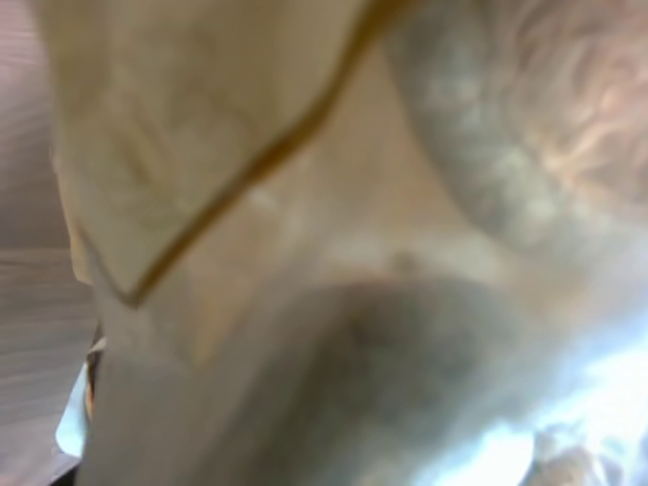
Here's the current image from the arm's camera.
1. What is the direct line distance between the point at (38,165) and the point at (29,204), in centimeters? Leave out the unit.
2.9
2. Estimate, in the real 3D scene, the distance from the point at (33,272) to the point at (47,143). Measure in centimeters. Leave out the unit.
9.4
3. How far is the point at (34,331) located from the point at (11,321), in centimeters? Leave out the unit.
1.7
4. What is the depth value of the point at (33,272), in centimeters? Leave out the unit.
31.5
